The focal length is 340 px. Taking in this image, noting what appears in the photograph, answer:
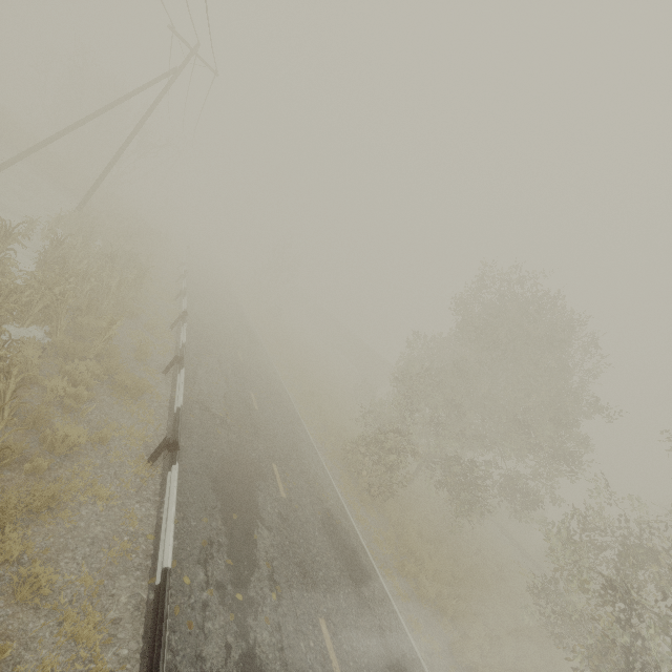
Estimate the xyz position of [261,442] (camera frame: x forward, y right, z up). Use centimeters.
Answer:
(1261, -278, -400)

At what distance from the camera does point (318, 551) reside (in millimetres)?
9453

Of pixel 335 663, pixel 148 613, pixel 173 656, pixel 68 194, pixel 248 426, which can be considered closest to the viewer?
pixel 173 656

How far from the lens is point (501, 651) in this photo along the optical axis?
12344 mm

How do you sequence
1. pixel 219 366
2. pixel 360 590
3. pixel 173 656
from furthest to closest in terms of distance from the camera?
pixel 219 366 > pixel 360 590 > pixel 173 656

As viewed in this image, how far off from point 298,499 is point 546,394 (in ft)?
49.7

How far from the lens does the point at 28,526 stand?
5355 millimetres

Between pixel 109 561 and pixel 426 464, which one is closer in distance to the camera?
pixel 109 561

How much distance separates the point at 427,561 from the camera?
13.9 metres

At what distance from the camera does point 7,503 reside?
4.94 meters

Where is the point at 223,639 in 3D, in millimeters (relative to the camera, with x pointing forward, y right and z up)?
(5719, -1921, -5174)

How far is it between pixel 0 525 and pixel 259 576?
473 centimetres

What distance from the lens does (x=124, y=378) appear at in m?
9.55

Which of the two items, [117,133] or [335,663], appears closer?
[335,663]

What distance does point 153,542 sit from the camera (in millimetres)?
6535

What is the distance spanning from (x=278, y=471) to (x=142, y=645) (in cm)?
667

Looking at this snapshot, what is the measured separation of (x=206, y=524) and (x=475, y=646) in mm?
10467

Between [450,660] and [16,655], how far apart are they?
1096cm

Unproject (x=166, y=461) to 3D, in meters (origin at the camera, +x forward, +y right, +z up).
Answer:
(8.57, -4.33, -3.20)

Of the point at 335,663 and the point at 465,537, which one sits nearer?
the point at 335,663

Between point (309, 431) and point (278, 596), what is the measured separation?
35.0 feet

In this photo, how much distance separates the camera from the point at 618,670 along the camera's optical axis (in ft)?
25.2
